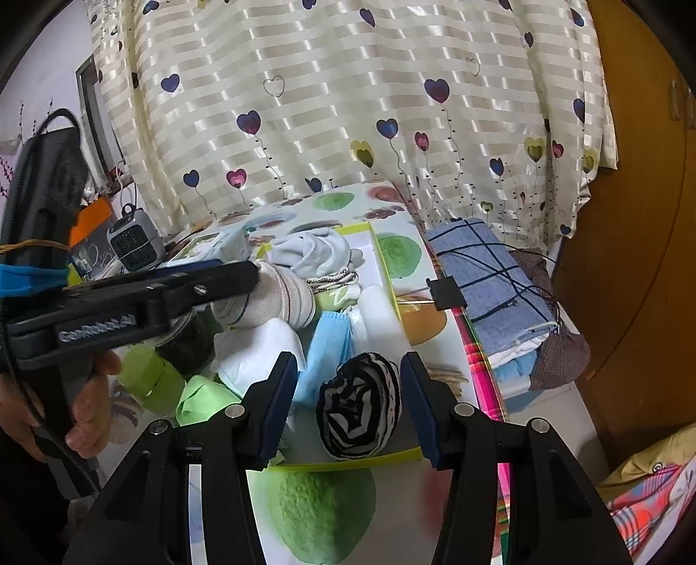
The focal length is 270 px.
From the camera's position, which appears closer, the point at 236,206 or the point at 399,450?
the point at 399,450

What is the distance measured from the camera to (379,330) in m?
0.189

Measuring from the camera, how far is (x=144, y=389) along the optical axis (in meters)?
0.169

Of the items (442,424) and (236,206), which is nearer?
(442,424)

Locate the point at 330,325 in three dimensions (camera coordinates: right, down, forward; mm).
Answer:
(-12, 27, 210)

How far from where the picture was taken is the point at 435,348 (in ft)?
0.717

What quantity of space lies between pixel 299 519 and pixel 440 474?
0.318 ft

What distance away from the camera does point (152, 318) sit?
3.11 inches

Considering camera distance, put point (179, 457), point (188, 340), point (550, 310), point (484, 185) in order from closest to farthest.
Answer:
1. point (179, 457)
2. point (188, 340)
3. point (550, 310)
4. point (484, 185)

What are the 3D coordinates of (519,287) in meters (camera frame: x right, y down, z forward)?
(0.371, -0.009, 0.487)

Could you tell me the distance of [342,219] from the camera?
44.3cm

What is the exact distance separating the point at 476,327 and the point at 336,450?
411 mm

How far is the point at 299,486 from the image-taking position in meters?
0.146

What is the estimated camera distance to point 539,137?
484 millimetres

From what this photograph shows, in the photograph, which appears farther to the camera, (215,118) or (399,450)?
(215,118)

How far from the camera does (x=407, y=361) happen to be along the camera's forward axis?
0.111m

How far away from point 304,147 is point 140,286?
1.881 feet

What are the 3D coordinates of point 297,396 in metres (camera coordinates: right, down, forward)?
(-0.032, 0.070, 0.166)

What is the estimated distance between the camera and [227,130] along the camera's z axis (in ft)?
1.710

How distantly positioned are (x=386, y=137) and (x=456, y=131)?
193mm

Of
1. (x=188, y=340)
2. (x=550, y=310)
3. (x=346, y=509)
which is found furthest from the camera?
(x=550, y=310)

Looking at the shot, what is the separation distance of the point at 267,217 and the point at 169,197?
34.7 centimetres

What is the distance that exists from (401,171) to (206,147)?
47.5 centimetres
